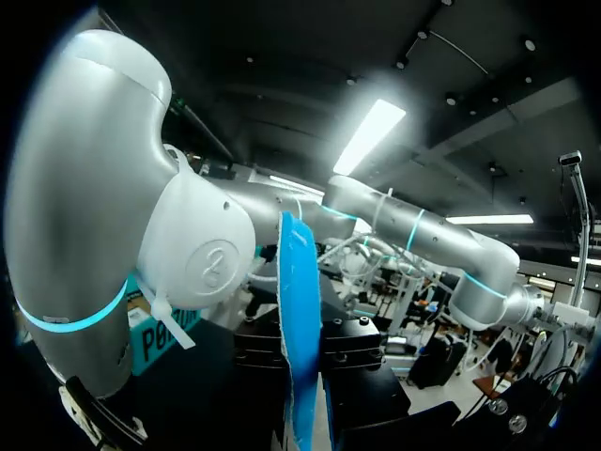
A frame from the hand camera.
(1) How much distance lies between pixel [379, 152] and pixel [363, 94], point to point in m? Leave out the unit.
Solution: 1.16
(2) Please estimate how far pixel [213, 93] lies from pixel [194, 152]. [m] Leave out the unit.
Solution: 1.75
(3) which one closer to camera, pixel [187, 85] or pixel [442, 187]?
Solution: pixel [187, 85]
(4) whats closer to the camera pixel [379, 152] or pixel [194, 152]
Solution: pixel [379, 152]
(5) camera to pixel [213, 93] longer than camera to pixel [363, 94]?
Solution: Yes.
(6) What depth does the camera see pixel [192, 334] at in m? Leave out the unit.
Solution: 0.53
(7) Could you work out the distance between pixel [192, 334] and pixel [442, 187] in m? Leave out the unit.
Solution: 3.93
